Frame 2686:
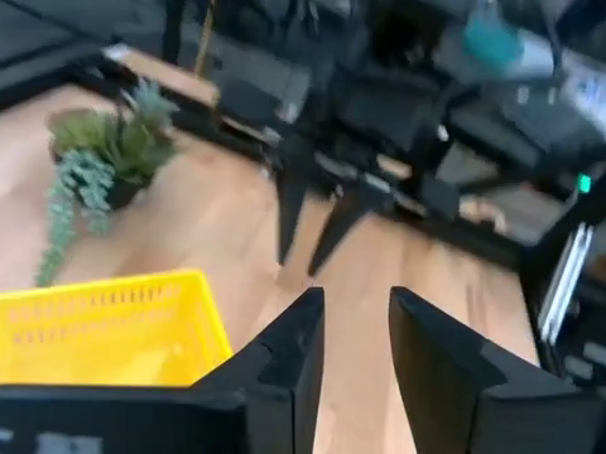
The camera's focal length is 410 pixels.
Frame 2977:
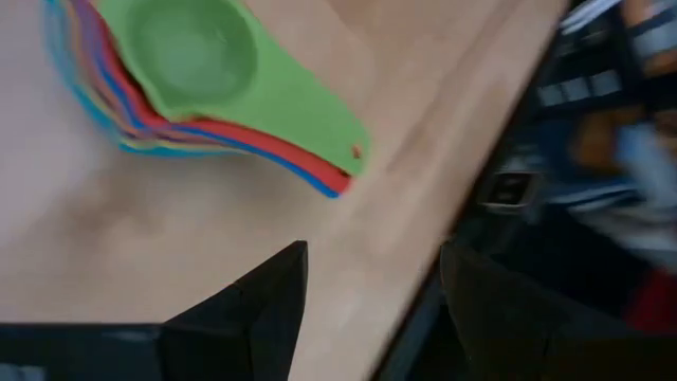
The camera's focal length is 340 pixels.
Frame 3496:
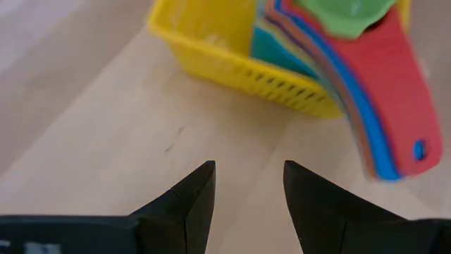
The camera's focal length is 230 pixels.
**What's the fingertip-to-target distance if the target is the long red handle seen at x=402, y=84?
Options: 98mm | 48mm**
98mm

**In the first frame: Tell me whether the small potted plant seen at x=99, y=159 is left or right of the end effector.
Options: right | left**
left

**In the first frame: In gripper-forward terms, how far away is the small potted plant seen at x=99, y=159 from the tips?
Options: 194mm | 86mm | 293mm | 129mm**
293mm

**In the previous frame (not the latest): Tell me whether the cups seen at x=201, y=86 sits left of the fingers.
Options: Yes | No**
Yes

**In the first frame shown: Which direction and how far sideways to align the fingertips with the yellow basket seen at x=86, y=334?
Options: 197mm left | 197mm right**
197mm left

